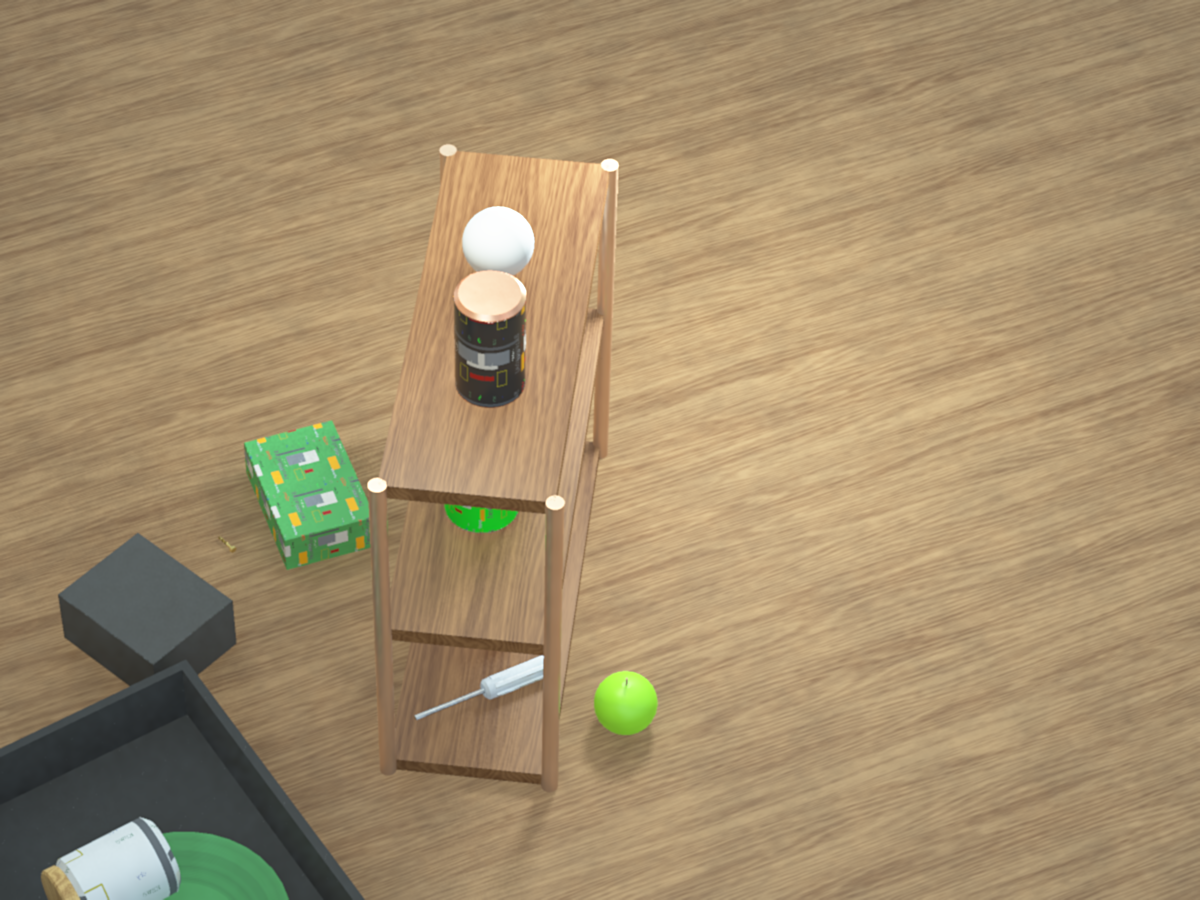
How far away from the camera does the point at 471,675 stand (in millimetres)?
3413

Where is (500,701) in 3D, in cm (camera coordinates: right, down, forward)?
(-10.1, 25.6, 339.0)

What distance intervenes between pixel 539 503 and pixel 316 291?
856 millimetres

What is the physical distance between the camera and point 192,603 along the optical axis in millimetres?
3399

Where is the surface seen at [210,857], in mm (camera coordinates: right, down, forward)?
(-380, 397, 3250)

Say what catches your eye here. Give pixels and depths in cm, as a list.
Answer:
- ball (498, 241): 317.4 cm

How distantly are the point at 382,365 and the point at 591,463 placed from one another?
28.4 cm

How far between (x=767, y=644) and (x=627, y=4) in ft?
3.42

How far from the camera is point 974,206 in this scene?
12.903ft

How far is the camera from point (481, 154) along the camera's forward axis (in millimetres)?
3345

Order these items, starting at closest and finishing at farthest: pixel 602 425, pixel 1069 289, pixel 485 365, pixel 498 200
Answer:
pixel 485 365 < pixel 498 200 < pixel 602 425 < pixel 1069 289

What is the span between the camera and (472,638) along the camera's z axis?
3.18 m

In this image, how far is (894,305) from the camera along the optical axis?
12.522 ft

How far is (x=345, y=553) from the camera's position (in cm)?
354.0

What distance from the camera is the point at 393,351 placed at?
374.9cm

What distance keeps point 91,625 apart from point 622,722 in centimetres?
55.0

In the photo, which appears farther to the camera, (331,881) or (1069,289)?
(1069,289)

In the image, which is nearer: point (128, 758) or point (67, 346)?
point (128, 758)
